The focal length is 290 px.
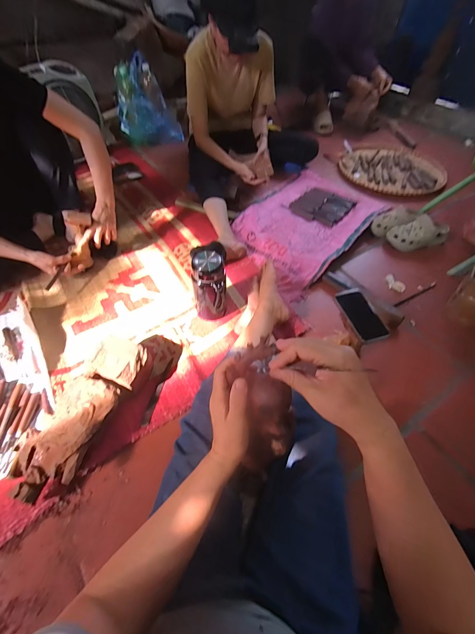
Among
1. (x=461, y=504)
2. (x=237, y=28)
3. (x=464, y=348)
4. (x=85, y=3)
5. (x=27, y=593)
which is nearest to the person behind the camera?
(x=27, y=593)

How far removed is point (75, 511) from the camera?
2.030ft

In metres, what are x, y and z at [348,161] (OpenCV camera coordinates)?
(0.562, -0.784, 1.484)

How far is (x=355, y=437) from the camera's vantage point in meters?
0.287

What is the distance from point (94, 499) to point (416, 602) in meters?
0.612

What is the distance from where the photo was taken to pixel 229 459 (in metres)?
0.371

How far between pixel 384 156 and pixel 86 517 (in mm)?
1883

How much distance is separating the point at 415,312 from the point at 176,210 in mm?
999

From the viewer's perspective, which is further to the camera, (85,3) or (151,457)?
(85,3)

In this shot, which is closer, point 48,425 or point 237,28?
point 48,425

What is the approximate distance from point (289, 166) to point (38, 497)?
5.031 ft

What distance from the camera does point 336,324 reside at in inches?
35.68

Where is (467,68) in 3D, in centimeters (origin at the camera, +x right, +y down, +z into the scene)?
(130.5, -140.4, 166.7)

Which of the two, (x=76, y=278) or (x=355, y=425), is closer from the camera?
(x=355, y=425)

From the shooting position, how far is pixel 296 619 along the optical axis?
14.46 inches

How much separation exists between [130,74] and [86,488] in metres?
1.681

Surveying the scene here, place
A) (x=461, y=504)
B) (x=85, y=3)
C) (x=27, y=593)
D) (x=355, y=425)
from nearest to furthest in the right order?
(x=355, y=425) → (x=27, y=593) → (x=461, y=504) → (x=85, y=3)

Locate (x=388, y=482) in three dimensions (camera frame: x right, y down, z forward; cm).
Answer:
(14.2, 15.5, 27.6)

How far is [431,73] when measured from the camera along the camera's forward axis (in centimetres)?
173.2

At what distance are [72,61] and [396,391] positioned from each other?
206.4cm

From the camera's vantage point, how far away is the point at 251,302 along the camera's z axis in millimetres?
875

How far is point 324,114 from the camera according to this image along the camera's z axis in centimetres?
167.4

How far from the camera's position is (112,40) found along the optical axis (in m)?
1.490
